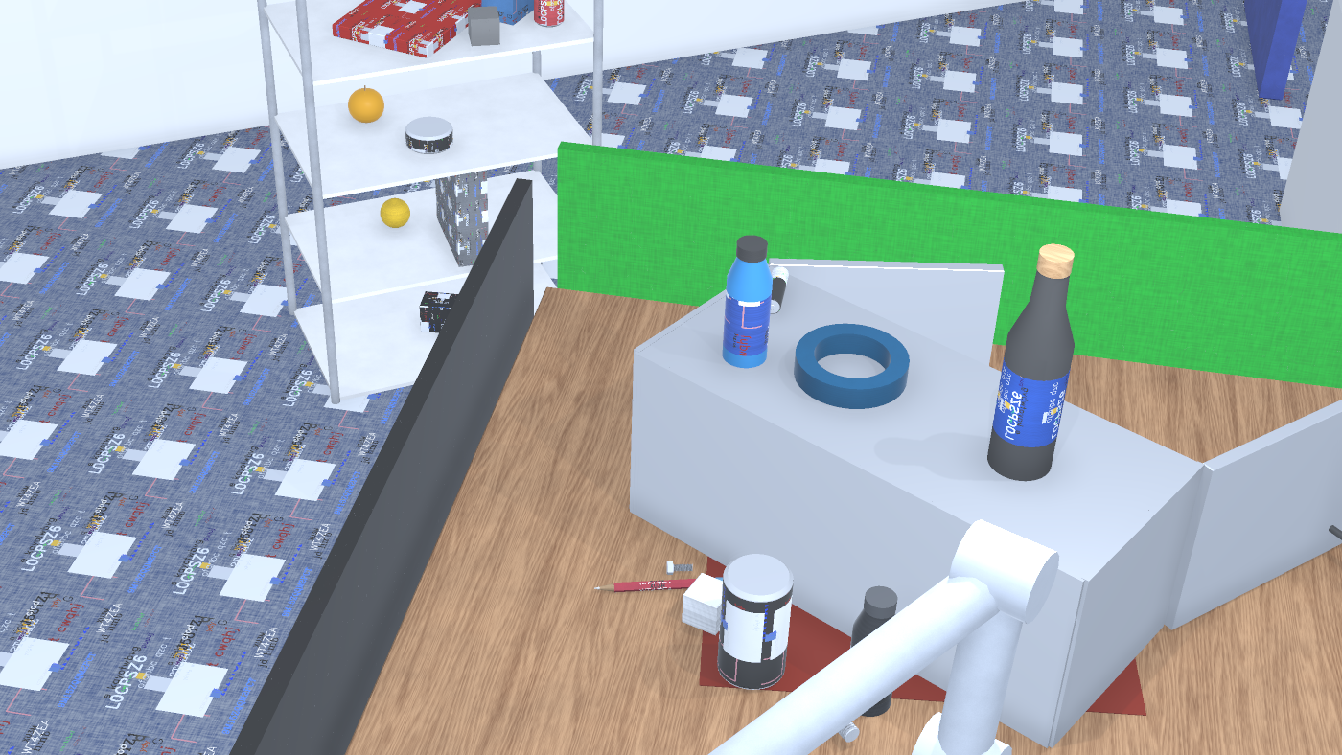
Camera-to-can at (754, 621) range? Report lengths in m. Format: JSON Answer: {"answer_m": 1.76}
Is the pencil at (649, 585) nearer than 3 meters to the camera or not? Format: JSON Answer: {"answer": true}
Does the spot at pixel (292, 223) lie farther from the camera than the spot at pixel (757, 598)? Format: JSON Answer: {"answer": true}
